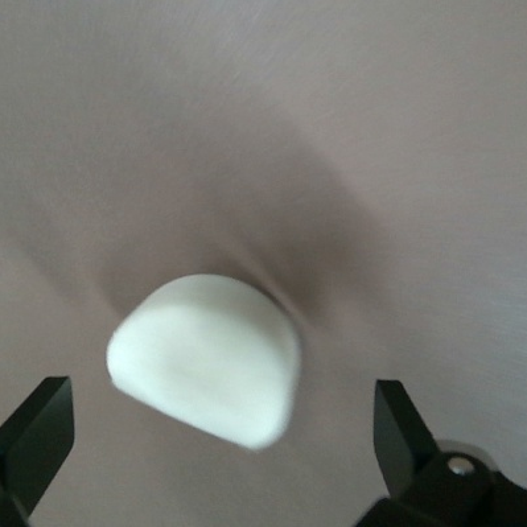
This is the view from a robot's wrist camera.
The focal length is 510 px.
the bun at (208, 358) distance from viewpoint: 157 mm
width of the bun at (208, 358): 58 mm
